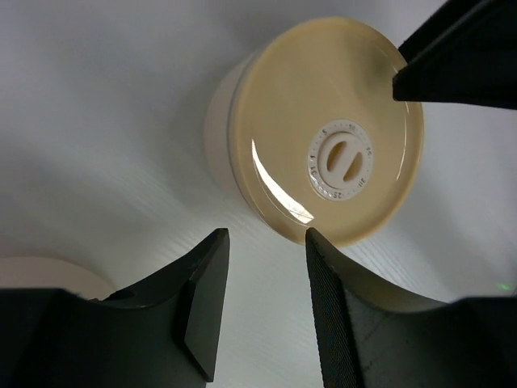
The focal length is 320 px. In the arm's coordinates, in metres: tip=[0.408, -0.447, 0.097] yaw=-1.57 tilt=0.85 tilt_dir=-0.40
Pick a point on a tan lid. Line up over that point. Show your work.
Tan lid: pixel (325, 149)
Spot straight below the gripper: (224, 213)
Gap right in the picture ≈ 0.032 m
Gap up in the picture ≈ 0.040 m
Picture right, in the arm's axes = (cos(yaw), sin(yaw)) = (cos(-1.57), sin(-1.57)) = (0.001, -1.000)
Picture up, in the arm's axes = (-sin(yaw), cos(yaw)) = (1.000, 0.001)
Move = gap right * picture right + gap up * picture up = 0.032 * (0.001, -1.000) + 0.040 * (1.000, 0.001) = (0.040, -0.032) m
Target = tip + move = (0.408, -0.447) + (0.040, -0.032) = (0.448, -0.479) m
Distance to move = sqrt(0.040^2 + (-0.032)^2) = 0.051 m
Lined up before moving (within 0.02 m)? 0.051 >= 0.02, so no
